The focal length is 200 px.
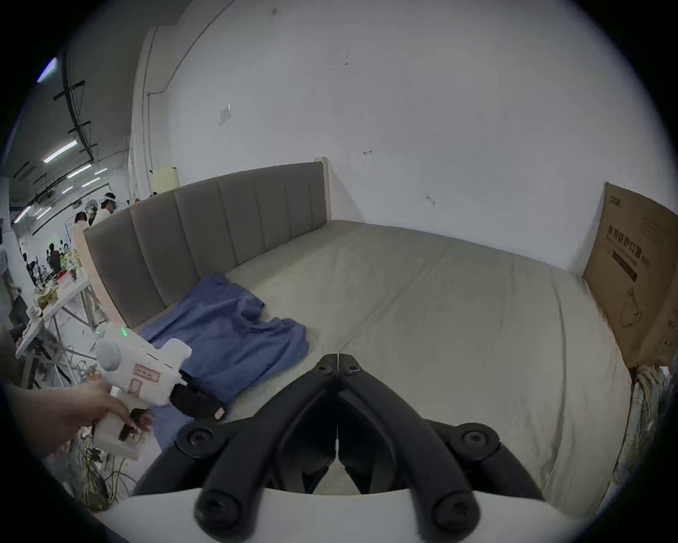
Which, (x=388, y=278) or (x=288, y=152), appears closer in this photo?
(x=388, y=278)

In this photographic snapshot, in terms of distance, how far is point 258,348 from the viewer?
36.6cm

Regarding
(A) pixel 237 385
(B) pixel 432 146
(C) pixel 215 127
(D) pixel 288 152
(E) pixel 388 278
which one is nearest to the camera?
(A) pixel 237 385

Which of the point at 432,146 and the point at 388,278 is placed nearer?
the point at 388,278

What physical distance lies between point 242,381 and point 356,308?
0.301 m

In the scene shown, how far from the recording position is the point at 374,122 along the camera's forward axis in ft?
2.639

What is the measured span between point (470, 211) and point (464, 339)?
2.205 ft

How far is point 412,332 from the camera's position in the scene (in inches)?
15.61

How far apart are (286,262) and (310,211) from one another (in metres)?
0.415

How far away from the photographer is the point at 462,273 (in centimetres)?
57.8

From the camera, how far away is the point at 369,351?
36.6 cm

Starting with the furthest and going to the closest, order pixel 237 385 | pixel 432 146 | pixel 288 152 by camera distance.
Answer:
pixel 288 152 > pixel 432 146 > pixel 237 385

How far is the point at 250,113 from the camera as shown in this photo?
1.147m

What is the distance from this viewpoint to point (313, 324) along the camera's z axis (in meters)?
0.439

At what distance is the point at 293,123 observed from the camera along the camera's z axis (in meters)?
1.030

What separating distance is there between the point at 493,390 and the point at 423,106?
103.6cm

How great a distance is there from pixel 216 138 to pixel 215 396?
7.466 ft

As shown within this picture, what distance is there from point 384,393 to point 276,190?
0.887 meters

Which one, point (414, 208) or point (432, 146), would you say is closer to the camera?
point (432, 146)

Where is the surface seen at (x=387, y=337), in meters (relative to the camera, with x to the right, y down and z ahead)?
(0.101, 0.136, 0.391)

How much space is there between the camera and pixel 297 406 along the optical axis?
0.064 m

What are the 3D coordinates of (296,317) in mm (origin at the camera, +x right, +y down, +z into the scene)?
(-102, 110, 461)

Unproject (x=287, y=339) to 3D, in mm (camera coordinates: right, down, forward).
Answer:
(-103, 134, 377)
